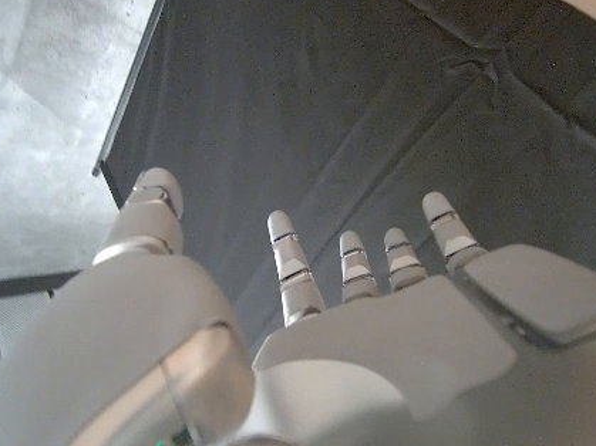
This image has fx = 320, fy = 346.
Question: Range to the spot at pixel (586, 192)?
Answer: 352 millimeters.

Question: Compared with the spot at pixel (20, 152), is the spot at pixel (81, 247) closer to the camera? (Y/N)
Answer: N

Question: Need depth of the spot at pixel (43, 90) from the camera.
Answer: It's roughly 908 millimeters from the lens.

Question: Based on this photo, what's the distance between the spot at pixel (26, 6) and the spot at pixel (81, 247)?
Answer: 863 millimeters

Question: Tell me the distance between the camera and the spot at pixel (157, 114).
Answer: Roughly 826 millimeters.

